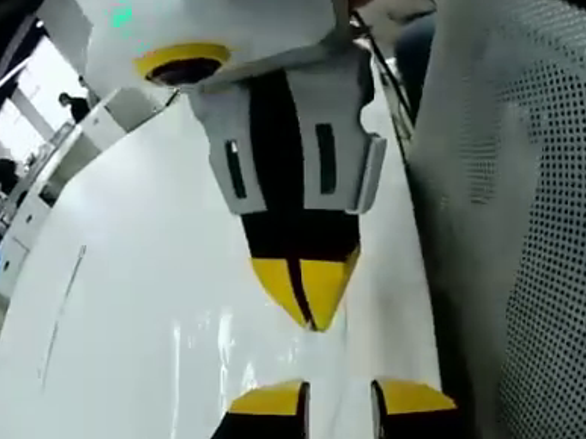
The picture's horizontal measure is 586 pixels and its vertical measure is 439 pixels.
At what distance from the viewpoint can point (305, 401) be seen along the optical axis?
0.093 metres

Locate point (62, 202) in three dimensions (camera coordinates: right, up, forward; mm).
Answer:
(-820, 72, 921)

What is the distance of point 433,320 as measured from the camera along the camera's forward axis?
0.632 ft

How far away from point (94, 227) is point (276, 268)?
1.878 feet

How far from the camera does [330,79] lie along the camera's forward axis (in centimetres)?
10.7

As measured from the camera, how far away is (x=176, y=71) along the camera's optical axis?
0.259 feet

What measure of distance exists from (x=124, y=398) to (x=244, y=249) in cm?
20.5

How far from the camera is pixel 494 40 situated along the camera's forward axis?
0.388ft

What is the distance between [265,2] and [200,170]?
0.413 meters

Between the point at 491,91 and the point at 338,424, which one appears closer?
the point at 491,91

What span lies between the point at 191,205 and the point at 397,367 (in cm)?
32.2

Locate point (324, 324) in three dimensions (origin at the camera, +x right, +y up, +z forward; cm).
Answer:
(1.5, -5.2, 15.4)

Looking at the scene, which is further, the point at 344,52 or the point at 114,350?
the point at 114,350

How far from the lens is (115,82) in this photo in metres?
0.078

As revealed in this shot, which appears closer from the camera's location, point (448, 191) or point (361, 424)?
point (361, 424)

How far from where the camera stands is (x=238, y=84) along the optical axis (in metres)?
0.124

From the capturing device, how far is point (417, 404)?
0.080 meters
